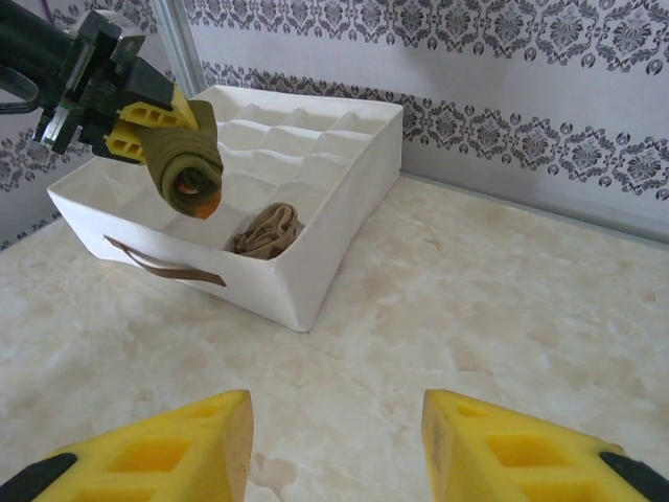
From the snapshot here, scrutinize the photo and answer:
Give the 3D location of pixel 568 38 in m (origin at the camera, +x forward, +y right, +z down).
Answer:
(0.435, 0.249, -0.232)

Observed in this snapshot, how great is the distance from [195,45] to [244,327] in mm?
595

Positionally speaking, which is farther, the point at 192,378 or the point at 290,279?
the point at 192,378

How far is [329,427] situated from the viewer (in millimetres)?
348

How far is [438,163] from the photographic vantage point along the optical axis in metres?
0.61

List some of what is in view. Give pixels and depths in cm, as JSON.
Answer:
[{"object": "tray", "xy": [313, 281], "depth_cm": 40.7}]

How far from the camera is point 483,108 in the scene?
0.53 m

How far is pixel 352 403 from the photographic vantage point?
1.187 feet

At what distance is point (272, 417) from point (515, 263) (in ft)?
1.03

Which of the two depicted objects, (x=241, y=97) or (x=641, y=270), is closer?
(x=641, y=270)

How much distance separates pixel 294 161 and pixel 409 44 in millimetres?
222

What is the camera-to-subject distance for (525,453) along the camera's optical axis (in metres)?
0.07

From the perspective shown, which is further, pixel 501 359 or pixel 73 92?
pixel 501 359

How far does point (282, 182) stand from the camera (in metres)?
0.47

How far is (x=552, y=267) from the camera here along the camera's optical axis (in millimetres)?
458

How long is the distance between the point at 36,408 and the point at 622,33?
67.8 centimetres

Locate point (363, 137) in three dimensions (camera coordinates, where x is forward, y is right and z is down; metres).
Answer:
(0.517, 0.036, -0.148)

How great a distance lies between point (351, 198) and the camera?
0.46 m
